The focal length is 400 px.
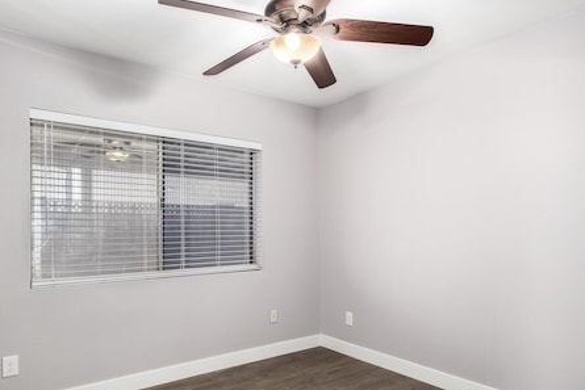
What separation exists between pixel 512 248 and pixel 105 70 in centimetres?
299

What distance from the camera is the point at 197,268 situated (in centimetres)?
326

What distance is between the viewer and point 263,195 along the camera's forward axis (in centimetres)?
364

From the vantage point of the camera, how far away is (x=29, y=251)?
250 centimetres

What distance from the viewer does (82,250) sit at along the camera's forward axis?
2.72 meters

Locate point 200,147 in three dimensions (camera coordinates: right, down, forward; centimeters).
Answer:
(-76, -38, 336)

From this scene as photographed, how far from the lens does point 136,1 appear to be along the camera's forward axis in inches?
88.4

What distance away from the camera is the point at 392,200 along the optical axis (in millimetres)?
3360

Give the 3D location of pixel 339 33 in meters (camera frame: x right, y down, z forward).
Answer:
(0.22, -0.75, 1.97)

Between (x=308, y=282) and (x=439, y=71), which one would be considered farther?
(x=308, y=282)

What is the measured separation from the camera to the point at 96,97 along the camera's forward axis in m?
2.84

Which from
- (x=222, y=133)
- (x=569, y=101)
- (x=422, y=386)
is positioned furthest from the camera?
(x=222, y=133)

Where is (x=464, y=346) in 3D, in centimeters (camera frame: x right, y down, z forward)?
(121, 106, 279)

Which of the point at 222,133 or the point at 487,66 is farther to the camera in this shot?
the point at 222,133

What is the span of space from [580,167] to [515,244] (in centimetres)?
57

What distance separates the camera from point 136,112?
3.00m

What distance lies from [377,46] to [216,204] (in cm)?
173

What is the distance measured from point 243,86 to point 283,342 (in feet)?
7.57

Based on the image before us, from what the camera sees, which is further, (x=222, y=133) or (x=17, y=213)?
(x=222, y=133)

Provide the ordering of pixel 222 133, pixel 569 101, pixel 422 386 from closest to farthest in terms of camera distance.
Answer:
pixel 569 101 → pixel 422 386 → pixel 222 133

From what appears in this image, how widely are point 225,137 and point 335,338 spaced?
2.12 m

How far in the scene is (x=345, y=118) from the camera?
3838 millimetres

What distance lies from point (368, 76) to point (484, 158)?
43.8 inches
